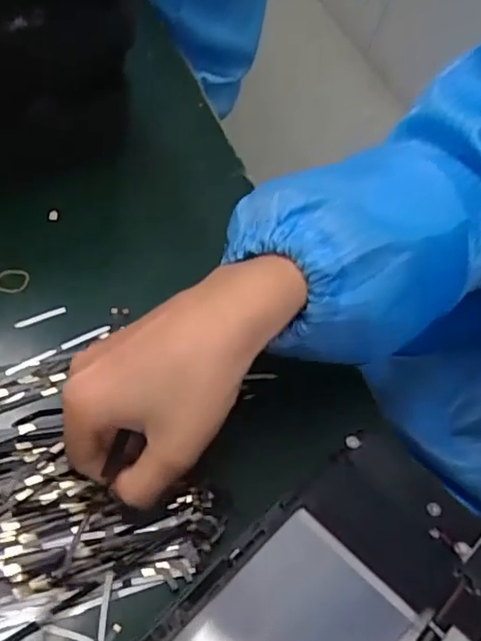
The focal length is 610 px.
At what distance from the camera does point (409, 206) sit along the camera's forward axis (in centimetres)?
31.8

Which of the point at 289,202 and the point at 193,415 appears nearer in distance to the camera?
the point at 193,415

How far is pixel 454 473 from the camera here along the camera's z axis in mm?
399

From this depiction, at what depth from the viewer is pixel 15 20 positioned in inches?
12.94

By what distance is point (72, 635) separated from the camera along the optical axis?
26.1 centimetres

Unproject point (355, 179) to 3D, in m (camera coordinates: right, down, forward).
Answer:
(0.054, -0.069, 0.347)

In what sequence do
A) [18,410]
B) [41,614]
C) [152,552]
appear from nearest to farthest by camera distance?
[41,614]
[152,552]
[18,410]

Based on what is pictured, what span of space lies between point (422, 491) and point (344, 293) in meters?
0.09

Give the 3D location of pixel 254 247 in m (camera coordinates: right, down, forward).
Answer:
(0.004, -0.032, 0.303)

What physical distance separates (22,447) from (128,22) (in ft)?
0.86

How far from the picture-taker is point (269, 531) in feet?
0.71

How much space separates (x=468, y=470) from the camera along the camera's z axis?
1.276ft

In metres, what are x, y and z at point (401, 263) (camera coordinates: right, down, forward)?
(0.066, -0.022, 0.295)

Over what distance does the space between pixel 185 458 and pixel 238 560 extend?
0.07 m

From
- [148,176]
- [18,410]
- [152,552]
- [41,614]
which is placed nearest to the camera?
[41,614]

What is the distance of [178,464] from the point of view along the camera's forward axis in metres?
0.27

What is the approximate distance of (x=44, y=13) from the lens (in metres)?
0.34

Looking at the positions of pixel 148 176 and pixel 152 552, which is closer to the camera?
pixel 152 552

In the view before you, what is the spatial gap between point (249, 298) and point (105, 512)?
0.13 m

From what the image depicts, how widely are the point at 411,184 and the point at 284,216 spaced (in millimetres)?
73

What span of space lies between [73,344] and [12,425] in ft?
0.20

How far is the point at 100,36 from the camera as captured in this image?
1.231 ft

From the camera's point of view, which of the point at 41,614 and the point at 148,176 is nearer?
the point at 41,614
